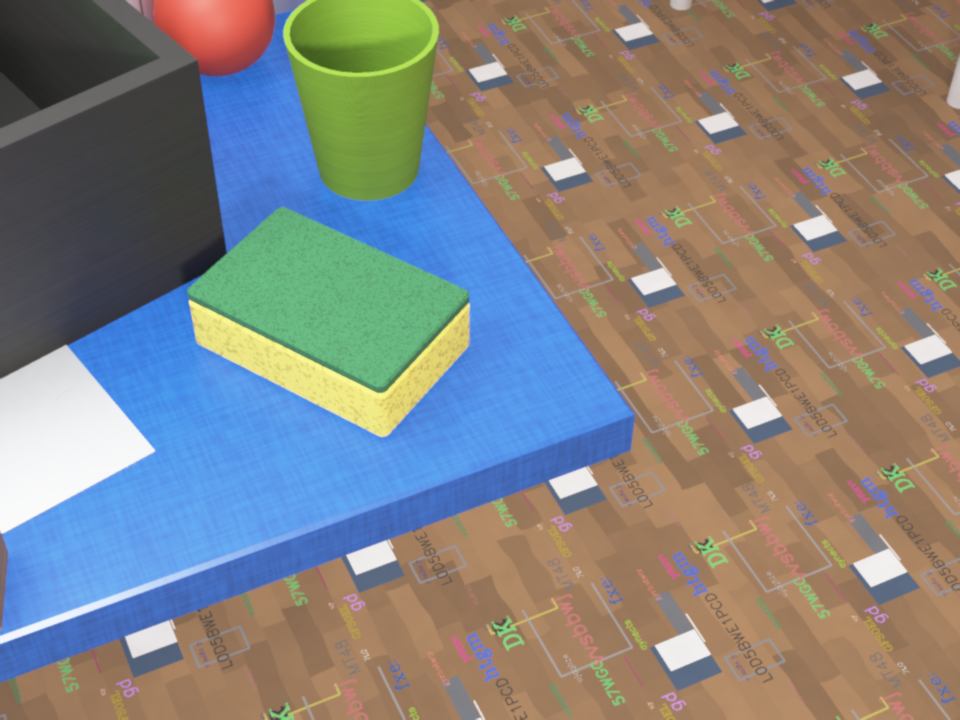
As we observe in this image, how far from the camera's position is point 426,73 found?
74.5 centimetres

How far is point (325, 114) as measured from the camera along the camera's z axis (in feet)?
2.45

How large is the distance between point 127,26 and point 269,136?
5.83 inches

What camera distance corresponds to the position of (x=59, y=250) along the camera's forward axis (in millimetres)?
682

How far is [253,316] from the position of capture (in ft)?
2.24

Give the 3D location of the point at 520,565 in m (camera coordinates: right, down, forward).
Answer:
(0.037, 0.186, 1.393)

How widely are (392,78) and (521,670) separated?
71.6 cm

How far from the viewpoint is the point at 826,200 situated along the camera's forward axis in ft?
5.72

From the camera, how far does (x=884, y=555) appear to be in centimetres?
140.4

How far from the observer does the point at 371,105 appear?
73.7 cm

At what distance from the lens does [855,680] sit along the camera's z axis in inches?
51.70

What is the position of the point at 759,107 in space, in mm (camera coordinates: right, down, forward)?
(338, -305, 1861)

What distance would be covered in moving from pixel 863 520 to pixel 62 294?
0.93 m

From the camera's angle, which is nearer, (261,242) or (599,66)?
(261,242)

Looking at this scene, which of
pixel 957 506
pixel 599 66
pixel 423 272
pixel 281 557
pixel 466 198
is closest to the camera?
pixel 281 557

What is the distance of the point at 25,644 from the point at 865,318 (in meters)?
1.17

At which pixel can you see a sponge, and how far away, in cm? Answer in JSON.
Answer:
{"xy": [331, 319], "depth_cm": 68.2}

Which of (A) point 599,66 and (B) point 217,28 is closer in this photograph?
(B) point 217,28
